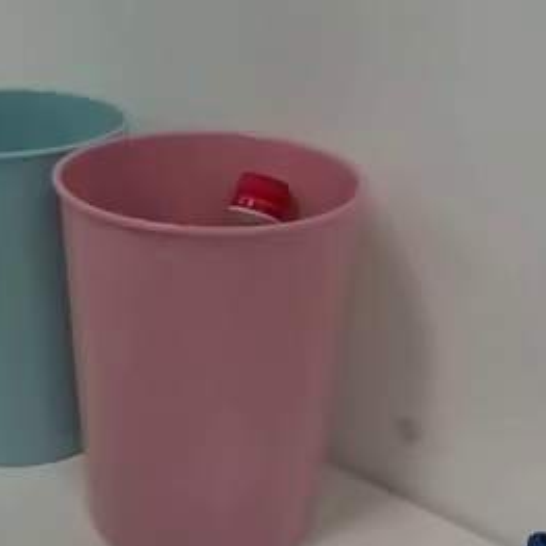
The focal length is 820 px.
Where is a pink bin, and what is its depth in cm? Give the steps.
Pixel: (202, 374)
Edges: (77, 355), (333, 355)
Span in pixels = 333 − 77 = 256 px
Actual span ≈ 13.8 cm
Depth = focal length × actual span ÷ span in pixels = 820 × 13.8 ÷ 256 = 44.2 cm
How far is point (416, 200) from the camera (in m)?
0.465
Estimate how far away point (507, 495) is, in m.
0.495
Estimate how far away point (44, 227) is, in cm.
47.6
